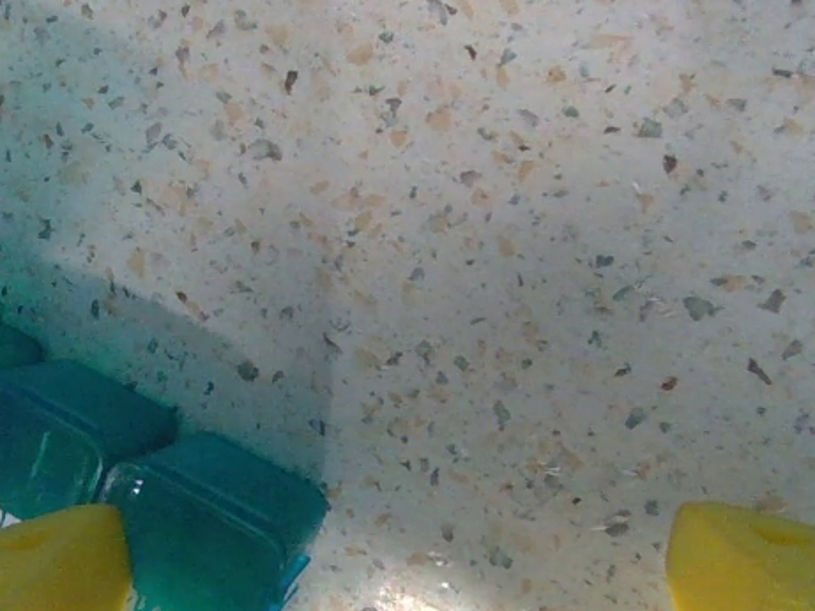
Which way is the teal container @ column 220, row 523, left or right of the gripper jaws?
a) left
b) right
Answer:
a
